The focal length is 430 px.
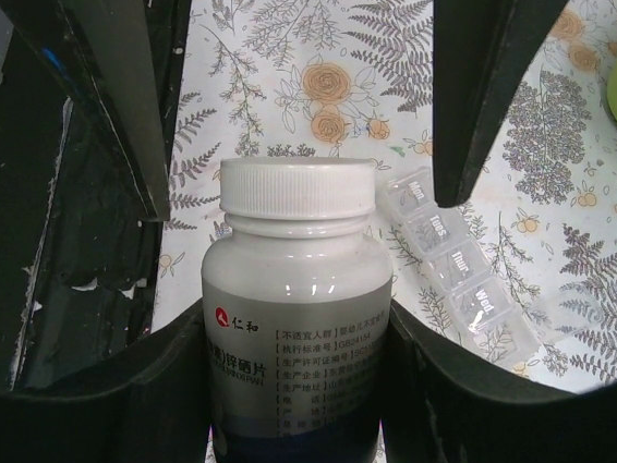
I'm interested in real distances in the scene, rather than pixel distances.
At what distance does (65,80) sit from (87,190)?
0.232 m

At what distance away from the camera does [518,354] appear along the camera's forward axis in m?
0.285

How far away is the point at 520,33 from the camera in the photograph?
0.088 meters

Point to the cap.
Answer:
(298,186)

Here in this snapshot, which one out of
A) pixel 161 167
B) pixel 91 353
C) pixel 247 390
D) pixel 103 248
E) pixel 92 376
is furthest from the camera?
pixel 103 248

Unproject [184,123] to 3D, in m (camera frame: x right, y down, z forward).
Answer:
(-0.092, -0.080, 0.319)

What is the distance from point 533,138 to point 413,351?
0.319 metres

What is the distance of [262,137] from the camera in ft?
1.059

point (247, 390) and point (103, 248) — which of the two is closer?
point (247, 390)

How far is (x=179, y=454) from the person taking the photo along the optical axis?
0.304 ft

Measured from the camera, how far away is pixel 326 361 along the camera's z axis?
0.097 m

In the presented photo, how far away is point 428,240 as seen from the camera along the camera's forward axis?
11.21 inches

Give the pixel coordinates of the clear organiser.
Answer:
[452, 259]

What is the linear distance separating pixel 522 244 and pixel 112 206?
29.6 centimetres

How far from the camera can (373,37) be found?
0.368 metres

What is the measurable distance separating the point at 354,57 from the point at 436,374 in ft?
1.074

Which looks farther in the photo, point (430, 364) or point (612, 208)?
point (612, 208)

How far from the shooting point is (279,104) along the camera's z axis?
335 mm

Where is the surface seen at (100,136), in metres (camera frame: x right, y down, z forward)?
(-0.048, -0.022, 0.098)
